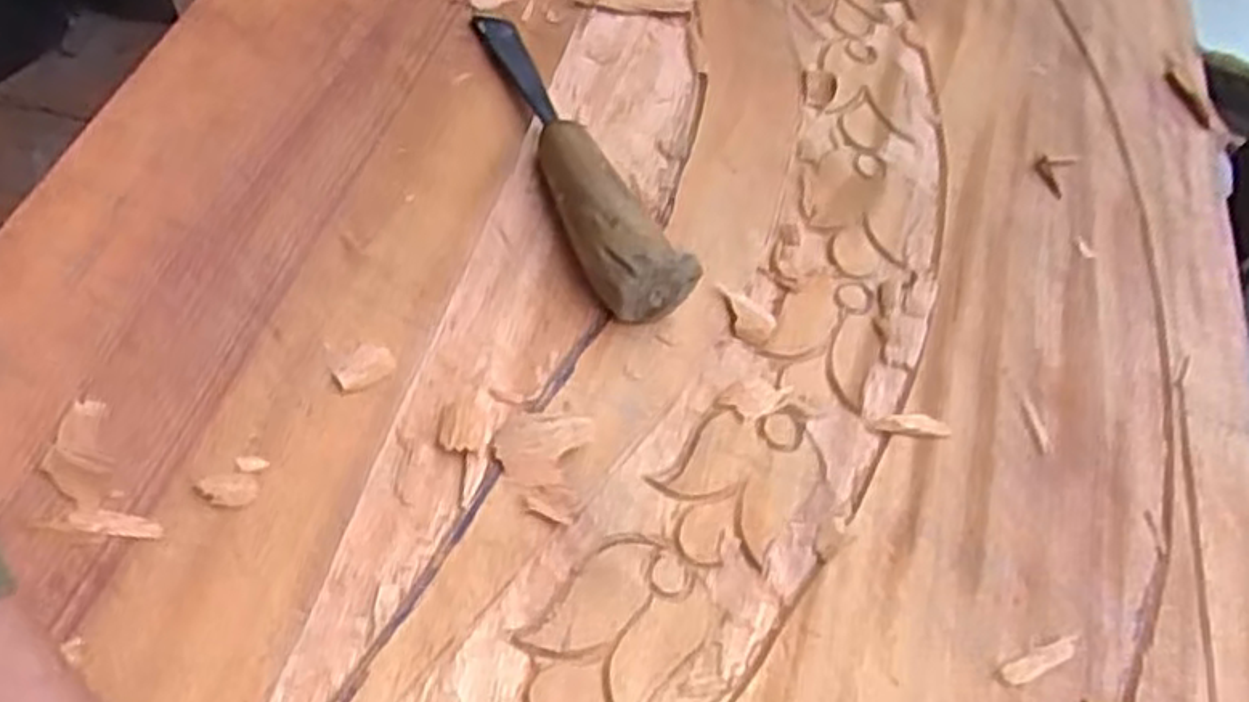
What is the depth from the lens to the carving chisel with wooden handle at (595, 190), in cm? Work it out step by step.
Edge pixels: (470, 20), (686, 298)
True size across the line of sight: about 17.7 cm
Size in pixels = sqrt((686 - 470)^2 + (298 - 20)^2) = 352 px
Focal length: about 1050 px
Distance = focal length * true size / size in pixels = 1050 * 17.7 / 352 = 52.8 cm
